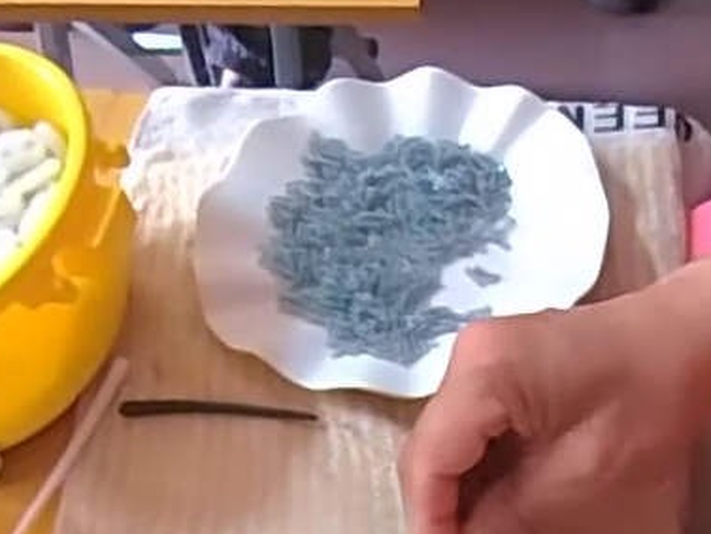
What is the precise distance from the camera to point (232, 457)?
0.452m

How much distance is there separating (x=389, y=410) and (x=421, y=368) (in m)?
0.023

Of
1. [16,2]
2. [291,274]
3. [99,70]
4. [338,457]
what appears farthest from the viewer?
[99,70]

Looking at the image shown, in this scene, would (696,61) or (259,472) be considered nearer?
(259,472)

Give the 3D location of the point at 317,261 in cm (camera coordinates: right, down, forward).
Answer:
(-1.7, -0.2, 49.7)

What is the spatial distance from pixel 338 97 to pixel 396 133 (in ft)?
0.120

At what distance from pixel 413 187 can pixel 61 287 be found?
0.183m

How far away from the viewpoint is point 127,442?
46.4 centimetres

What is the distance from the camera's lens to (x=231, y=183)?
52.3 cm

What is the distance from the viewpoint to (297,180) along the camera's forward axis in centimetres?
52.8

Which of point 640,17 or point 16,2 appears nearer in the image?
point 16,2

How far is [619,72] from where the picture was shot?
1289mm

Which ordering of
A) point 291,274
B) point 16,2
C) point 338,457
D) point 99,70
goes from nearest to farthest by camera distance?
point 338,457
point 291,274
point 16,2
point 99,70

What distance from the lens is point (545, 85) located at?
1298 millimetres

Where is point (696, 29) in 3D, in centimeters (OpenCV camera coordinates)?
(42.5, -29.7, 131.2)

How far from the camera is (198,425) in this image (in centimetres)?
46.4

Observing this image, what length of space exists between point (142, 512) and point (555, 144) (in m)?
0.255

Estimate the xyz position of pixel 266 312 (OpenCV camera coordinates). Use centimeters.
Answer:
(-3.8, 2.0, 48.0)

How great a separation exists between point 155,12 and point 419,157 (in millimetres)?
224

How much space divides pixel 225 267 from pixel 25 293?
107 millimetres

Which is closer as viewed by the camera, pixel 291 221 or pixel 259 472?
pixel 259 472

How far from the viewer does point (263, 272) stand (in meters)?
0.492

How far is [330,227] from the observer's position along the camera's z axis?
1.676 feet
